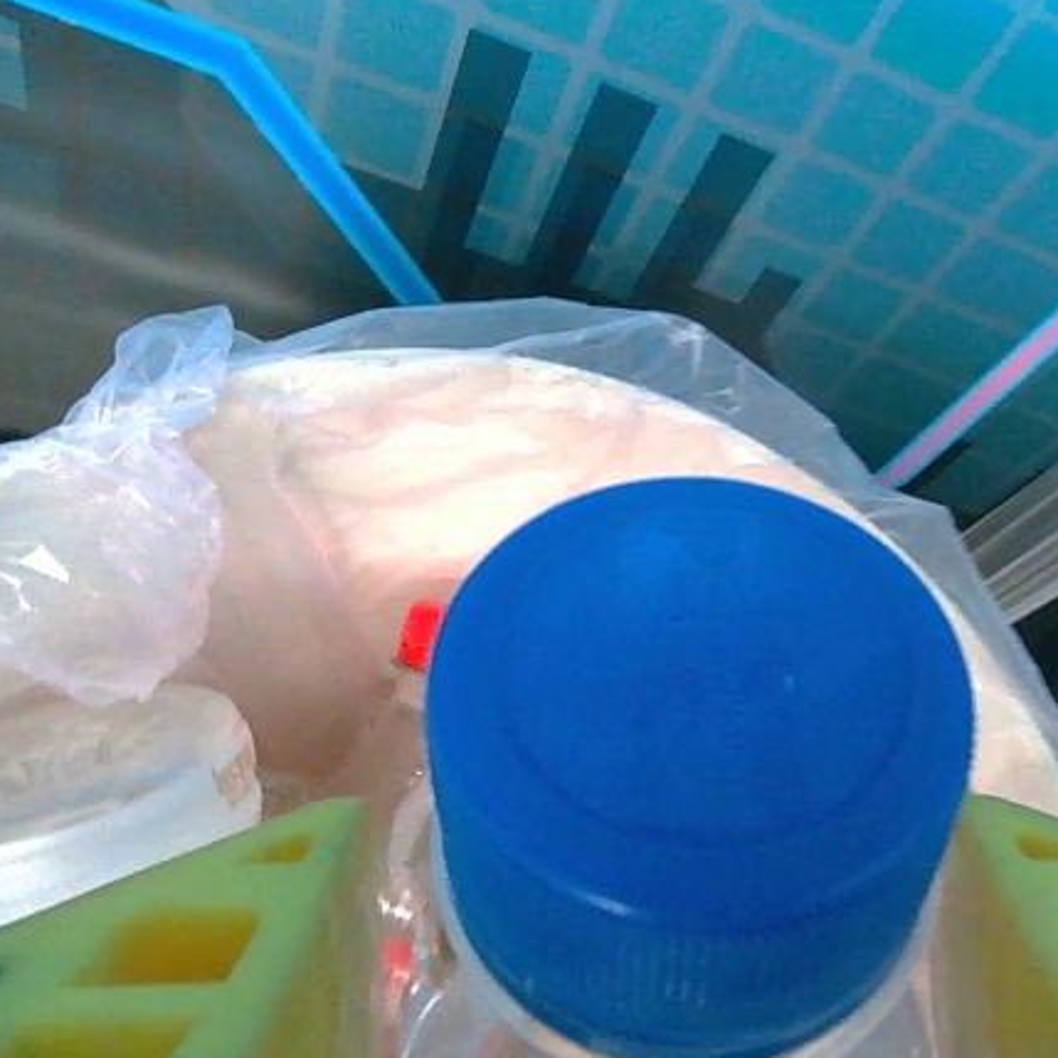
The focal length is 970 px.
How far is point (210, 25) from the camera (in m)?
0.293
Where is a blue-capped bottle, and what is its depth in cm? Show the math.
Location: (696, 758)
Edge pixels: (432, 774), (970, 774)
Apparent span = 970 − 432 = 538 px
Actual span ≈ 3.9 cm
Depth = focal length × actual span / apparent span = 970 × 3.9 / 538 = 7.0 cm
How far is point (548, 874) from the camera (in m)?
0.064
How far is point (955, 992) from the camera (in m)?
0.083
